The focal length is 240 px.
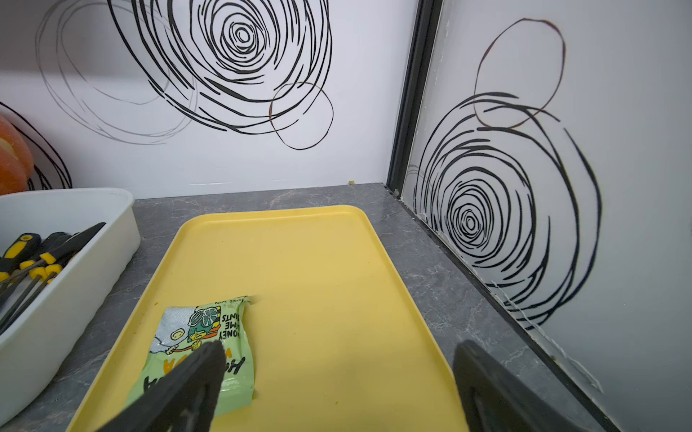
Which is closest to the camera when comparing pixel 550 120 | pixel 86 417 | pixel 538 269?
pixel 86 417

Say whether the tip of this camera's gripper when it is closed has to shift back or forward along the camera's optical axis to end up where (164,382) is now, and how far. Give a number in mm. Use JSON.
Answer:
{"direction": "back", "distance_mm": 24}

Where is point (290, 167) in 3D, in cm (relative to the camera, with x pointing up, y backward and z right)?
(9.2, -50.3, -10.0)

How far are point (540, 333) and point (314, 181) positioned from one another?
0.429 m

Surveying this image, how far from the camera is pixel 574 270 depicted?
253 mm

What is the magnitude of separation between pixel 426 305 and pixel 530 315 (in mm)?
147

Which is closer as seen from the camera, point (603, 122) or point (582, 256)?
point (603, 122)

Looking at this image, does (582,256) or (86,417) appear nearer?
(86,417)

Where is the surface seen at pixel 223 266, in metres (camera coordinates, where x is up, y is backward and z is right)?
(-0.059, -0.292, -0.139)

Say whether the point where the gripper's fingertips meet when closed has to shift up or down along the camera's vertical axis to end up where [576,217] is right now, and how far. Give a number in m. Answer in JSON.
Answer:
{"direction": "up", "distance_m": 0.048}

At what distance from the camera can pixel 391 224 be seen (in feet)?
1.300

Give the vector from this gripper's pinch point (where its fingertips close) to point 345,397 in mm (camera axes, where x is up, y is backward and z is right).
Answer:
(-80, -90, 4)

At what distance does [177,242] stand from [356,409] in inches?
11.01

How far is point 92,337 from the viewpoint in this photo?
0.724ft

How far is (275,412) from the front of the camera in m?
0.177

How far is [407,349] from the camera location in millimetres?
218

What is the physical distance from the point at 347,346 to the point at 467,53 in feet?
1.364

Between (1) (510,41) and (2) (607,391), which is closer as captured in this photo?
(2) (607,391)

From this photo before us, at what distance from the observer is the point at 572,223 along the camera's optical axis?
0.826ft

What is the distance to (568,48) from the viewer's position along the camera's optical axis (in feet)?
0.800

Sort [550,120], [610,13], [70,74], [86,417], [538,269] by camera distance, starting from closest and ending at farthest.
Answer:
[86,417] < [610,13] < [550,120] < [538,269] < [70,74]

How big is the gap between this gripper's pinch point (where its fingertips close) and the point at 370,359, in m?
0.134

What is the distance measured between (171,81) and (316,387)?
1.525ft

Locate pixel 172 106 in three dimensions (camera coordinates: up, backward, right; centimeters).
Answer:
(17.2, -40.9, -28.2)

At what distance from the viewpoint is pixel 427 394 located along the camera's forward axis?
18.9 centimetres

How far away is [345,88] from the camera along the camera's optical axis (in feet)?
1.531

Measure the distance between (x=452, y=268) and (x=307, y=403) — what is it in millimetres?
233
